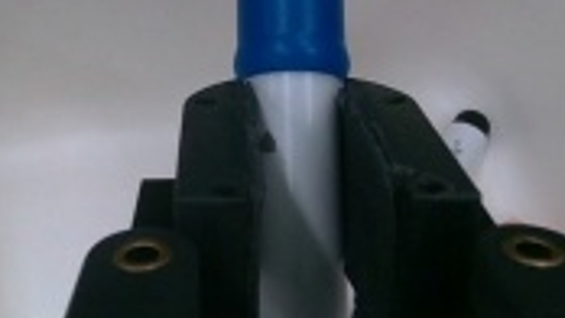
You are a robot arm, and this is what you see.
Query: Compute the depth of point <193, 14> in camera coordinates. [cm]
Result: ~22.9 cm.
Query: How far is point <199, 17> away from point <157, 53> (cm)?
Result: ~2.3 cm.
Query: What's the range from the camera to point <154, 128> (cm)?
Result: ~27.1 cm.
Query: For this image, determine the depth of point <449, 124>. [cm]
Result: ~27.6 cm.
